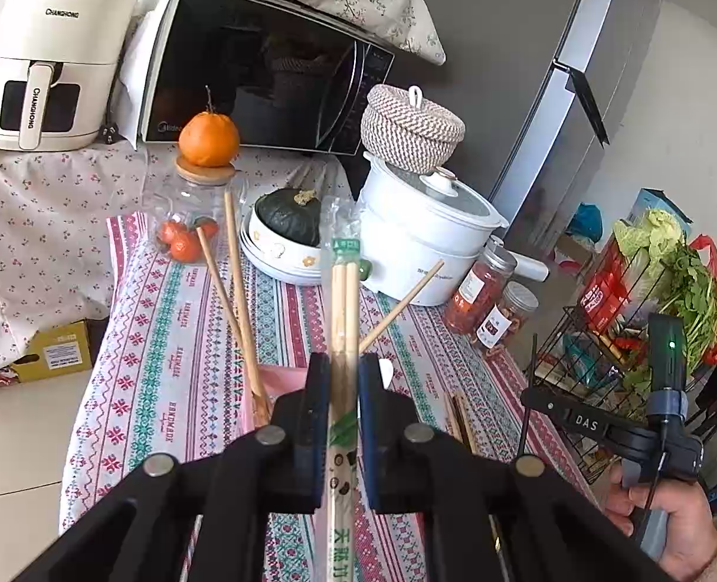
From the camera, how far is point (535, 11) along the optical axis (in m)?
0.532

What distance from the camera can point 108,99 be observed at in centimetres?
41.8

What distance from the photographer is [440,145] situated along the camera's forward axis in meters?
0.508

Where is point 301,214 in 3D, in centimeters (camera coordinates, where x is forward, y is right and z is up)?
(46.9, -7.5, 10.1)

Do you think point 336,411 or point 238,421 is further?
point 238,421

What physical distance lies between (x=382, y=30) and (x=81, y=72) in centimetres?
50.2

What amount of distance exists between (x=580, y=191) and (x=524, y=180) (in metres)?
0.688

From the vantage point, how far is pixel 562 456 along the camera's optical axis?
41.0 centimetres

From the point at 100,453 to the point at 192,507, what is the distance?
0.251 metres

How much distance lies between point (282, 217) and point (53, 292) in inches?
17.25

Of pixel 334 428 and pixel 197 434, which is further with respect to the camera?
pixel 197 434

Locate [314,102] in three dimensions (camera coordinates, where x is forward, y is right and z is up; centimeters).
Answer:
(58.9, -7.8, 34.0)

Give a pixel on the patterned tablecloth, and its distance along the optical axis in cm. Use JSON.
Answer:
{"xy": [164, 350], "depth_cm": 33.0}

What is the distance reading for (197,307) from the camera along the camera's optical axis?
39.6cm

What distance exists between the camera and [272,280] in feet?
1.619

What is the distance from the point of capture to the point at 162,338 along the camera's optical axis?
13.38 inches

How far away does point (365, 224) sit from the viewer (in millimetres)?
540

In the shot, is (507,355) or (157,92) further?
(507,355)
